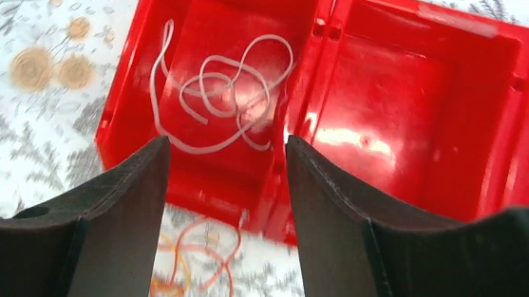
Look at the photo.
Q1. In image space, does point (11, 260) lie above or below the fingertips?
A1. In the picture, point (11, 260) is below the fingertips.

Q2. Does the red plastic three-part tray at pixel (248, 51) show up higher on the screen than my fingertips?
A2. Yes.

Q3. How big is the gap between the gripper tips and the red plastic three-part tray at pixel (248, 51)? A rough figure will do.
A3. Something like 7 in.

